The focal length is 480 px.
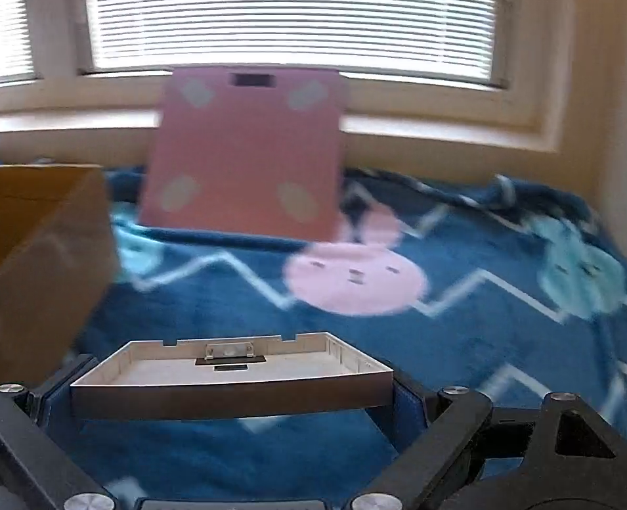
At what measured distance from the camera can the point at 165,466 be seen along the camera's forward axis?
1.070ft

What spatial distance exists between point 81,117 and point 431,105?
0.555m

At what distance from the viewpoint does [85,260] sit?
1.430 feet

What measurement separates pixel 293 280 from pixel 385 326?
115mm

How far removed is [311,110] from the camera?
2.129 ft

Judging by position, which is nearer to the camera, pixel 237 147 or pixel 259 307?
pixel 259 307

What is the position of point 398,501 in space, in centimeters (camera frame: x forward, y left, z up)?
(6.1, -1.3, -3.3)

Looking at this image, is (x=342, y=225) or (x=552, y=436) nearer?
(x=552, y=436)

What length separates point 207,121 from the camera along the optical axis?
64.8 cm

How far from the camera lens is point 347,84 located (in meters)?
0.661

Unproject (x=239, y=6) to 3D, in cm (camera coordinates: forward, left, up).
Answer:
(67.2, 10.0, 37.7)

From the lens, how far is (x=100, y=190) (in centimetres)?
45.6

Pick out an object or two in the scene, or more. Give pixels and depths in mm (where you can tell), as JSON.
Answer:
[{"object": "flat beige plastic cover", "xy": [230, 371]}, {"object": "blue blanket", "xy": [496, 351], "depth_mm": 448}, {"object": "box", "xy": [4, 266], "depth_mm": 304}]

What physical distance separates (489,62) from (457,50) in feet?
0.182

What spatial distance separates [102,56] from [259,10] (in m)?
0.277

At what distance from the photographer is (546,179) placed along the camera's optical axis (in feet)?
2.185

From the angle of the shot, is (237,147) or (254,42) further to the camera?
(254,42)

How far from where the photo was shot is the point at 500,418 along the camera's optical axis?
0.288 ft
